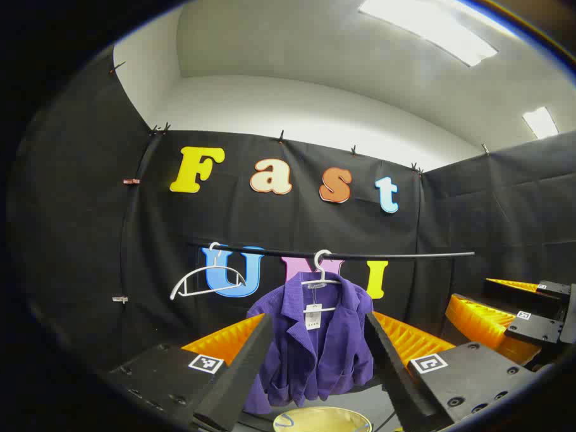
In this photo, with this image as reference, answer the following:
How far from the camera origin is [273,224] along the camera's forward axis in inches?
42.19

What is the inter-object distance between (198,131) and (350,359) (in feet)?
5.04

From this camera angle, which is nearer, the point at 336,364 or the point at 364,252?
the point at 336,364

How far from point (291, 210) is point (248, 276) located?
0.46 meters

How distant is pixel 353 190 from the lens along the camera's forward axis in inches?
46.15

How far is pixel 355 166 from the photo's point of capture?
1225 millimetres

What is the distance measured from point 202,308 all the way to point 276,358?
0.68 m

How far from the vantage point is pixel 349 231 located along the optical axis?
1.10 m

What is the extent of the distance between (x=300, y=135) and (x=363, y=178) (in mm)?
531

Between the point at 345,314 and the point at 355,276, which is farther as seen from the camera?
the point at 355,276

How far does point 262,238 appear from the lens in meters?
1.04

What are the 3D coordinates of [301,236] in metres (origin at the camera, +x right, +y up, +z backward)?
(0.073, -0.123, -1.073)

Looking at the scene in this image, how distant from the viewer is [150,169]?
1049 mm

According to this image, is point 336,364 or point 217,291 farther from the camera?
point 217,291

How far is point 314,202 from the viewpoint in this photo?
1132 mm

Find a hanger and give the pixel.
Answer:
(322,279)

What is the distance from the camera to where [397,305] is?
1.03 metres

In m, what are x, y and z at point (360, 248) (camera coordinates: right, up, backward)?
(0.409, -0.213, -1.078)
